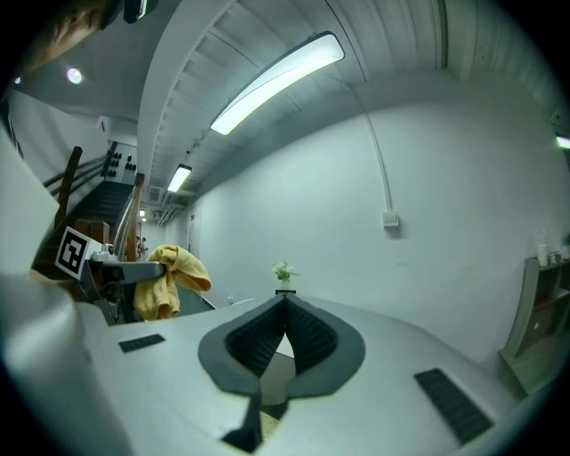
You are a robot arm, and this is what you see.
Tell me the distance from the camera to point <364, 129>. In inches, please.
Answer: 32.0in
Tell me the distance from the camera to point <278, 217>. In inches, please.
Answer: 50.0in
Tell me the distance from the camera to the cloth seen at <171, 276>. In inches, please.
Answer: 7.9in
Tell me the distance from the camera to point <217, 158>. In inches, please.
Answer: 80.6in
